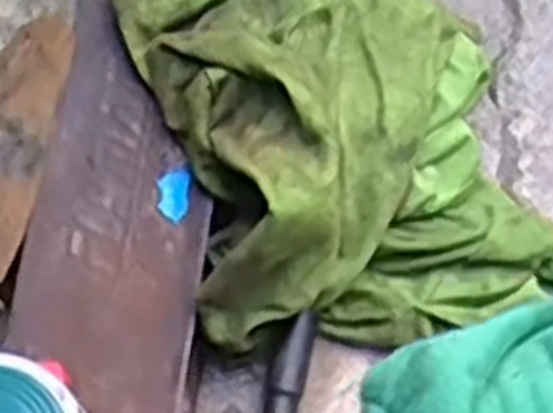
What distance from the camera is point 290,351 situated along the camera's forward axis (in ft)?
2.24

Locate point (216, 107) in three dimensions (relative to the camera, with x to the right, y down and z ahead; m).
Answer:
(-0.035, -0.058, 0.678)

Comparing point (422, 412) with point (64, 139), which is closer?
point (422, 412)

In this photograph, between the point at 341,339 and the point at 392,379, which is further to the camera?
the point at 341,339

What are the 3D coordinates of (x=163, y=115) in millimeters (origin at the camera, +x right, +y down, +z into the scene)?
(-69, -56, 720)

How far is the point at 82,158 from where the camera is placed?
0.72 meters

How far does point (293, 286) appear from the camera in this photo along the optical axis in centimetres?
65.8

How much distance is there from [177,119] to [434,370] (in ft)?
1.41

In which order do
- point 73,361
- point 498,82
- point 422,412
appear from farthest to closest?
1. point 498,82
2. point 73,361
3. point 422,412

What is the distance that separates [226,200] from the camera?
0.69 metres

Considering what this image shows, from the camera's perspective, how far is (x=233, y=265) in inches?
24.90

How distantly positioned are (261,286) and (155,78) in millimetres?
157

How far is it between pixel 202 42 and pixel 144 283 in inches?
5.68

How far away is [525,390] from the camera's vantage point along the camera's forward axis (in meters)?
0.29

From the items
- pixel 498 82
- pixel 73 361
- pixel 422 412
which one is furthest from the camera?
pixel 498 82

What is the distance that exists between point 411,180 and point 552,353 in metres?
0.39

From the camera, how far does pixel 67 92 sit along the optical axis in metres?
0.73

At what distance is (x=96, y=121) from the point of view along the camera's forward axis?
727mm

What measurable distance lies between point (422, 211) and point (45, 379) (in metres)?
0.24

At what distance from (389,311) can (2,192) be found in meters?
0.23

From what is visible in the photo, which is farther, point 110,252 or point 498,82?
point 498,82

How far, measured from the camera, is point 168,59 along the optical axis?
705mm

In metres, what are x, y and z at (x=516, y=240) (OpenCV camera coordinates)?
(0.145, 0.021, 0.701)
